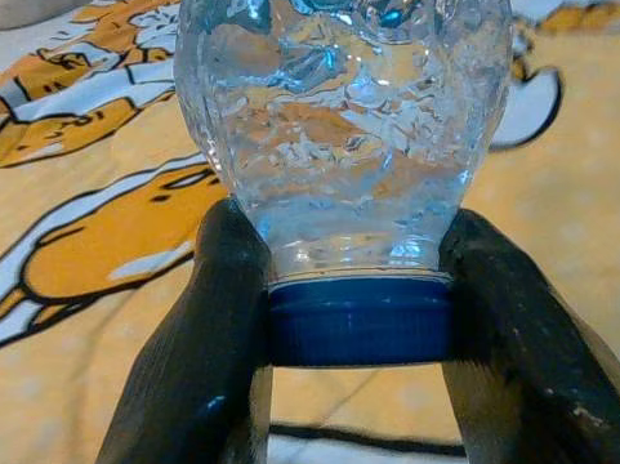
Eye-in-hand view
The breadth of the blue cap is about 1 centimeter.
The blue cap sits 7 centimeters from the camera.
